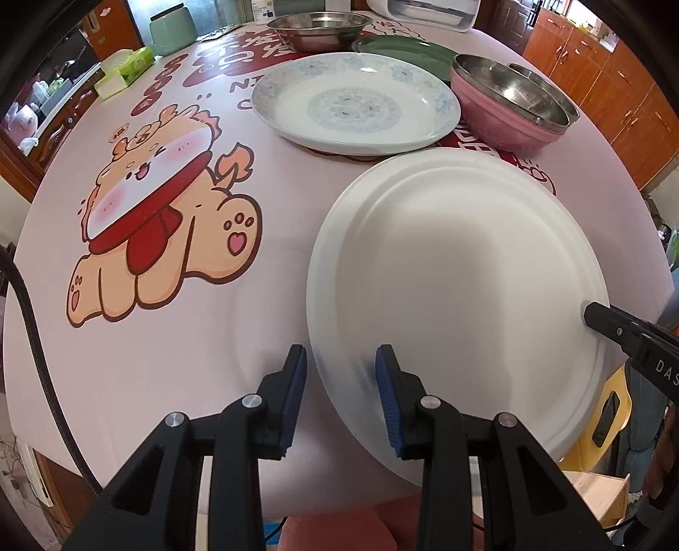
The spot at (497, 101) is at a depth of 129 mm.
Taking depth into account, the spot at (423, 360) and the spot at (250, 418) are 94 mm apart.
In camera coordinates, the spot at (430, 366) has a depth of 129 mm.
